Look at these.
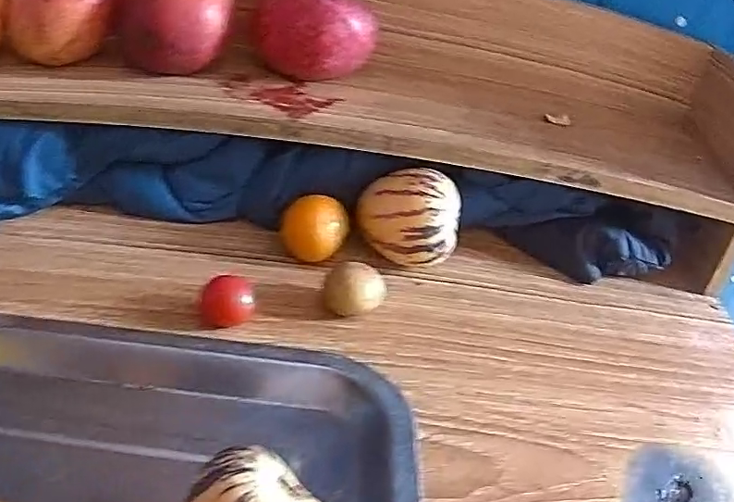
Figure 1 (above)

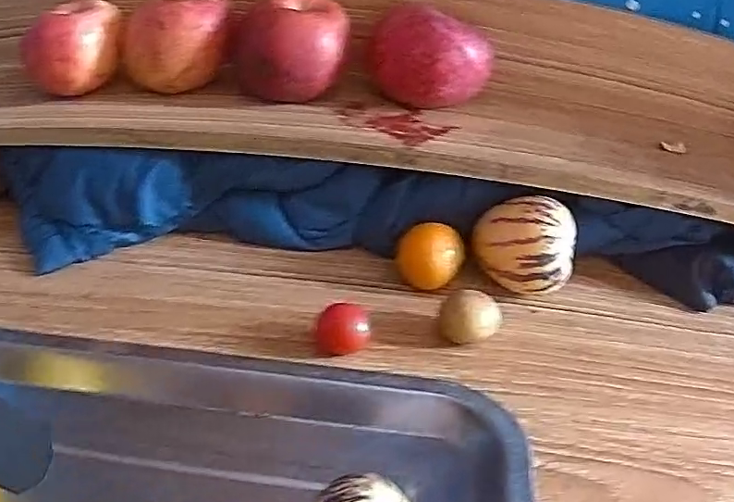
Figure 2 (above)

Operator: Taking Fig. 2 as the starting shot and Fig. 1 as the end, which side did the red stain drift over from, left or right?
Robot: Right.
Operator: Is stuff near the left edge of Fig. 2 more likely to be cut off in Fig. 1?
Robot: Yes.
